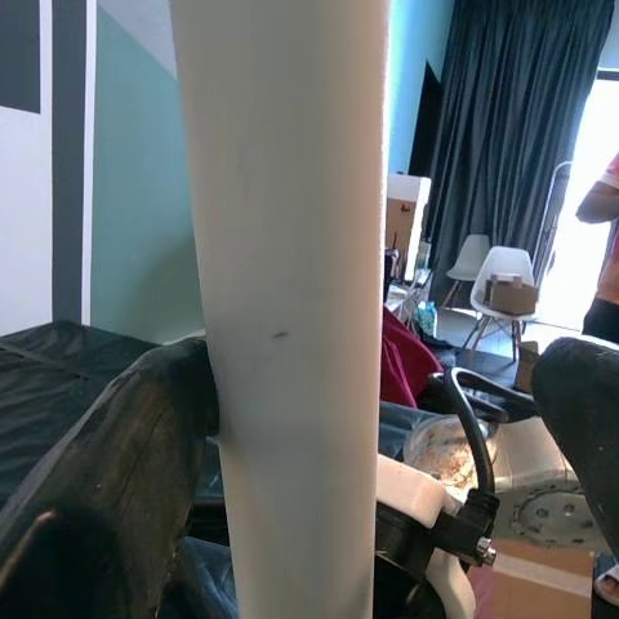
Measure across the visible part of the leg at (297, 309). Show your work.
True size ≈ 2.9 cm
Edges: (203, 309), (379, 309)
Size in the image = 379 - 203 = 176 px
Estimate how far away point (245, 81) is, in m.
0.067
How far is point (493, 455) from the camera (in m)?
0.218
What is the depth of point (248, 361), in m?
0.083
